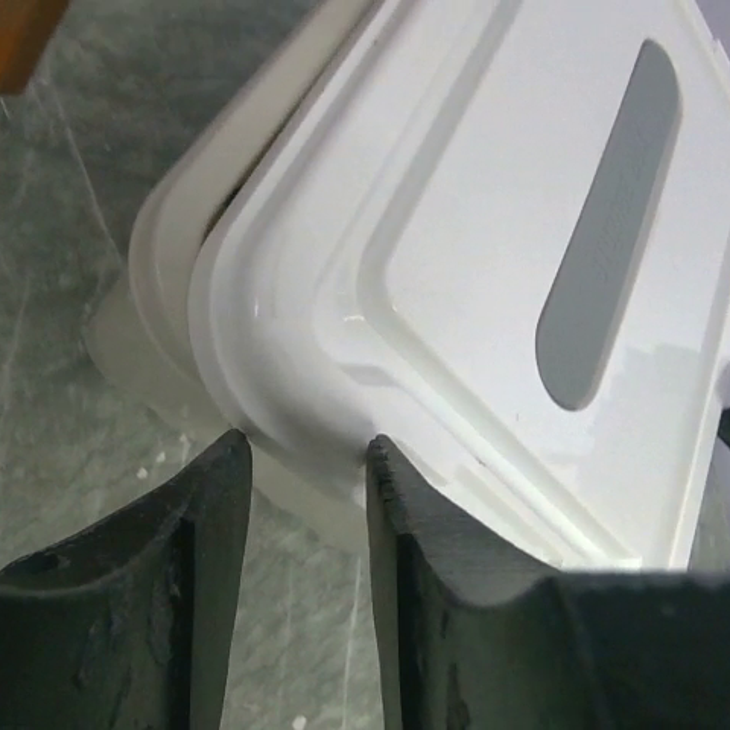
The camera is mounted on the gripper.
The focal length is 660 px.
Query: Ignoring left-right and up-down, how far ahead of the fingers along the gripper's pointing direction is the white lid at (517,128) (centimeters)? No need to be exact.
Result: Around 11 cm forward.
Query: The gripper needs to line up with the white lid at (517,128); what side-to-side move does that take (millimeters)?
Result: Probably 63 mm to the right.
